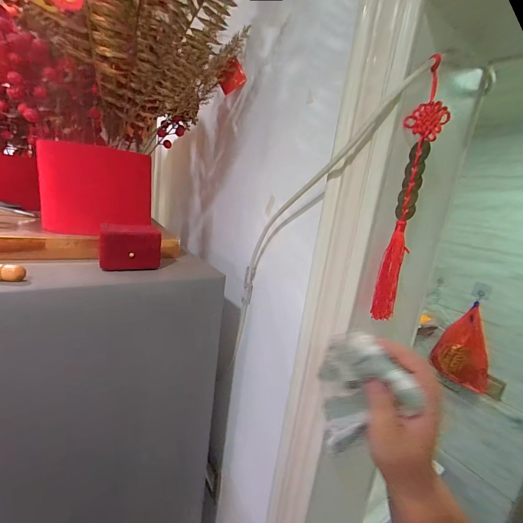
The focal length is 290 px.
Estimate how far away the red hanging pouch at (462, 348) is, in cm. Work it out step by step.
Edges: (470, 307), (484, 393)
Real size: about 36.0 cm
Size in the image = sqrt((484 - 470)^2 + (393 - 307)^2) = 87 px
Distance = focal length * real size / size in the image = 290 * 36.0 / 87 = 120.0 cm
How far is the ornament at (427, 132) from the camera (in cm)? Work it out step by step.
Edges: (437, 80), (371, 312)
Real size: about 25.2 cm
Size in the image = sqrt((437 - 371)^2 + (312 - 80)^2) = 241 px
Distance = focal length * real size / size in the image = 290 * 25.2 / 241 = 30.3 cm
